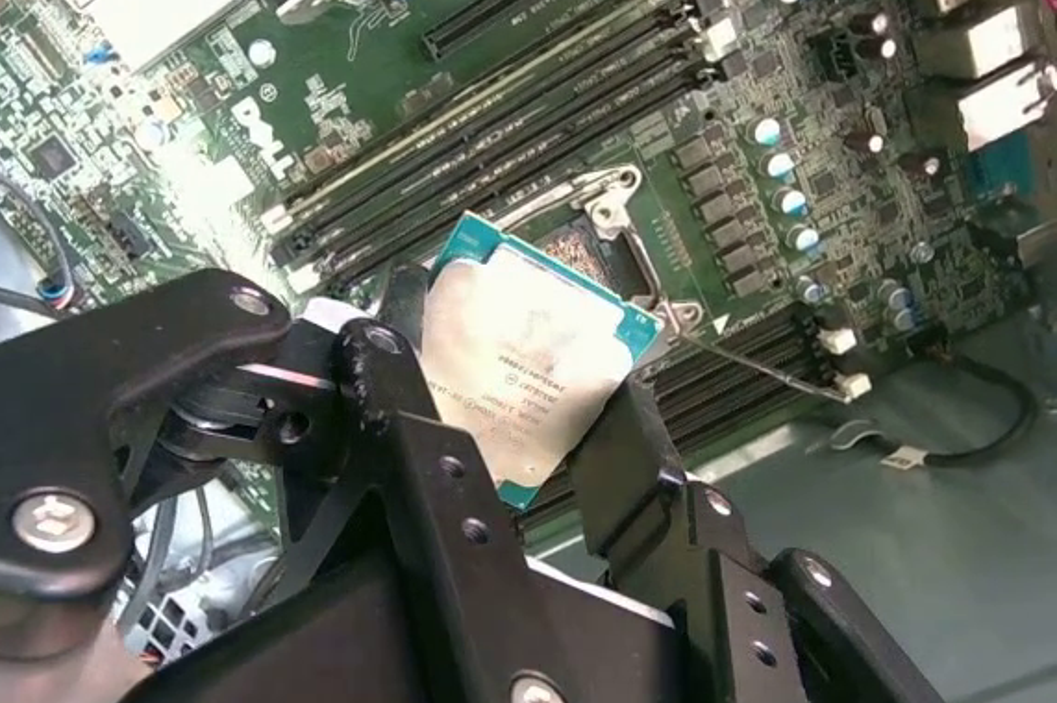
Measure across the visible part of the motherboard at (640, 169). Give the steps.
True size ≈ 34.2 cm
Opposite edges: (2, 169), (1044, 169)
Apparent size = 1044 − 2 = 1042 px
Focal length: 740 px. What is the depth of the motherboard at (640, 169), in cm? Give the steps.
Depth = focal length × true size / apparent size = 740 × 34.2 / 1042 = 24.3 cm
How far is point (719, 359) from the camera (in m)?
0.278
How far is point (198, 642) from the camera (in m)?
0.332
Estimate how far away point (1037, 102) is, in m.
0.213
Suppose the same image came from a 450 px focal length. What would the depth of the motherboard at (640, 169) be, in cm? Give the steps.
Depth = focal length × true size / apparent size = 450 × 34.2 / 1042 = 14.8 cm
